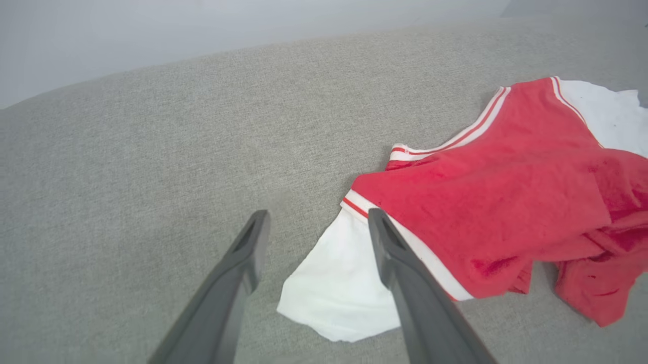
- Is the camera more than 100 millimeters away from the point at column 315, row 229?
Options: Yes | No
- Yes
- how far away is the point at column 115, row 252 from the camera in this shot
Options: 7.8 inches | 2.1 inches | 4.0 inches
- 7.8 inches
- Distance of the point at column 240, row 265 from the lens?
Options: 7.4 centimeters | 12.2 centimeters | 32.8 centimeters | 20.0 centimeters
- 7.4 centimeters
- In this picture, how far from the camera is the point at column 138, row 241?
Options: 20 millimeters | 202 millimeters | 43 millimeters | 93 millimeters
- 202 millimeters
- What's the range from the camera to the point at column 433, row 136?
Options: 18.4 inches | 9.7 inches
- 9.7 inches
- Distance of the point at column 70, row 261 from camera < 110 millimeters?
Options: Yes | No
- No
